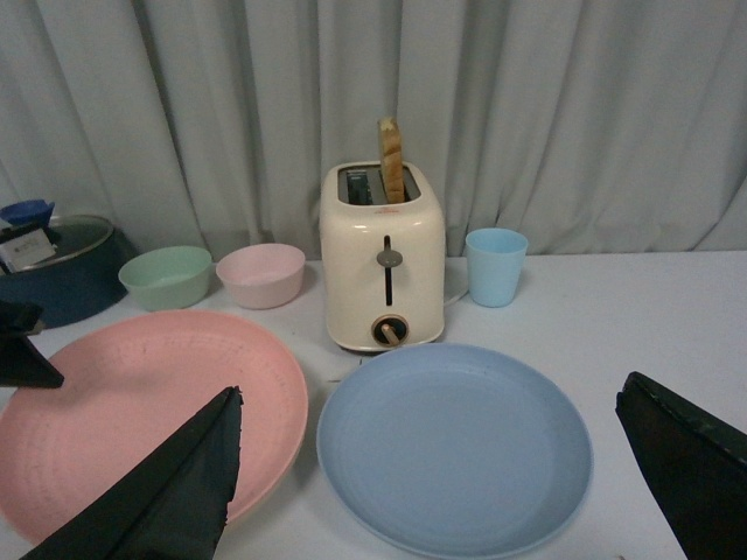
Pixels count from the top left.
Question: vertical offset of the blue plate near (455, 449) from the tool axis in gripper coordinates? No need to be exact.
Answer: Down: 25 cm

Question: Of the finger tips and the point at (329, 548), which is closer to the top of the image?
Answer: The finger tips

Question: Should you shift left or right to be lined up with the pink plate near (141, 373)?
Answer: Left

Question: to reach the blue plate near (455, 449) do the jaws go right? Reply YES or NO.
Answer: YES

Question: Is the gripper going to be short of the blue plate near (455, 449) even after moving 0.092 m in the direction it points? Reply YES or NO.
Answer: YES

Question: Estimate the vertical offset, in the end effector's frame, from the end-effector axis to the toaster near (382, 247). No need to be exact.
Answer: Down: 13 cm

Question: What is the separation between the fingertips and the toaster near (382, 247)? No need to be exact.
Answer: Approximately 36 cm

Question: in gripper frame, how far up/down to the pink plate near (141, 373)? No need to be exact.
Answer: Down: 24 cm

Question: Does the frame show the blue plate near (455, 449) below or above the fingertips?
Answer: Below

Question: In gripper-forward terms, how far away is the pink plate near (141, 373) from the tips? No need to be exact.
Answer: Approximately 28 cm

